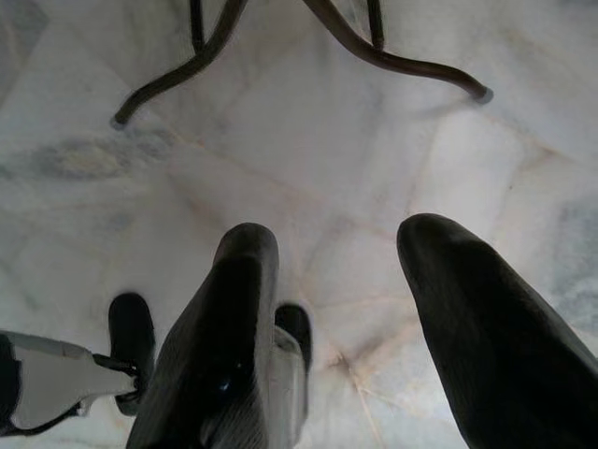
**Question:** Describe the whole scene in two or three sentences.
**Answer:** Two dark gripper fingers point out over a pale, veined marble-like floor. Dark, curved metal legs of a piece of furniture stand at the top of the view. At the lower left, there are white and black parts with dark rounded ends, partly hidden behind the left finger.

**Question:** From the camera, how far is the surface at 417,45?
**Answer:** About 63.8 centimetres

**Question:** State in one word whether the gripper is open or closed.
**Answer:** Open

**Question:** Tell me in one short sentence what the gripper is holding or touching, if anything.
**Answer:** The gripper isn't holding anything between its fingers.

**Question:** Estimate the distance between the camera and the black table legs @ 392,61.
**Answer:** About 50.0 centimetres

